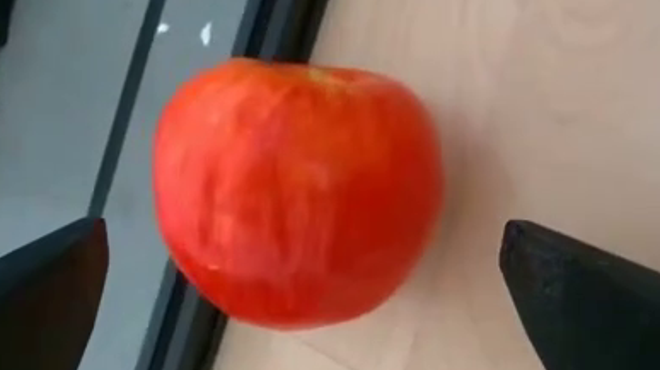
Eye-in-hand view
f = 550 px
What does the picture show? A red-orange round fruit sits between two dark gripper jaws, on a light wood surface beside a grey panel with black edging.
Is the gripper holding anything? No, the gripper's jaws are open and not holding anything.
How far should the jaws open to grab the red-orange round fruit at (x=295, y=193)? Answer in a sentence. I'd estimate 2.7 in.
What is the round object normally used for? Eating, if it is real fruit.
